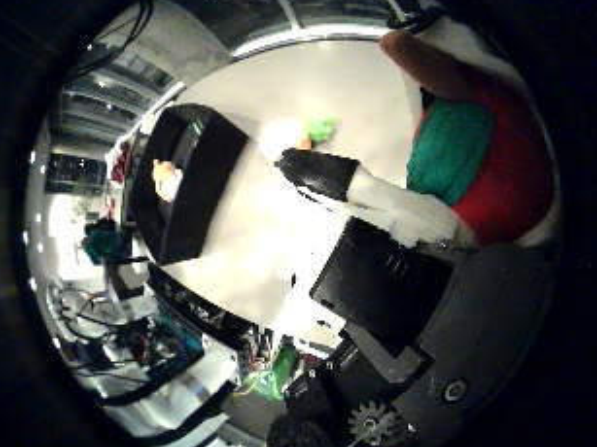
1. Between the point at column 280, row 300 and the point at column 257, row 162, how far is it (centimetres)? Answer in a sentence.
Measured point to point, the point at column 257, row 162 and the point at column 280, row 300 are 34.1 centimetres apart.
2. Does the gap between the lens and the point at column 189, row 208 exceed 10 centimetres?
yep
3. How far does the point at column 280, row 300 lie from the point of view of this shot (centimetres)? Answer in a sentence.
Along the camera's viewing axis, the point at column 280, row 300 is 32.3 centimetres out.
4. hey which is further back, the point at column 316, row 105 or the point at column 224, row 282
Answer in a sentence.
Checking the point at column 316, row 105 against the point at column 224, row 282, the farther from the camera turns out to be the point at column 224, row 282.
5. what depth is the point at column 271, row 189 at
Give it in centimetres. Answer in a sentence.
The point at column 271, row 189 sits 32.8 centimetres from the camera.
6. Please tell me the depth of the point at column 259, row 131 as seen from the camera. Give it in centimetres. Answer in a sentence.
The distance between the lens and the point at column 259, row 131 is 33.6 centimetres.
